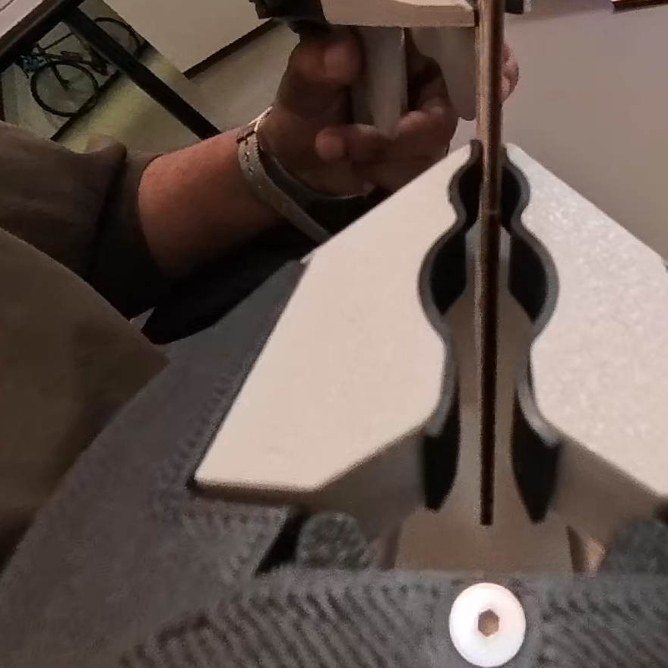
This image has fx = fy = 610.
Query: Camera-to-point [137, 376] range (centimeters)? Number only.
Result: 37.6
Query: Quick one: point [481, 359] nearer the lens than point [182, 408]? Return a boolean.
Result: false
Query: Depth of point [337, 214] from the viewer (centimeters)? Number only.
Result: 36.6
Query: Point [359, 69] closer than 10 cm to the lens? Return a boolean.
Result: false
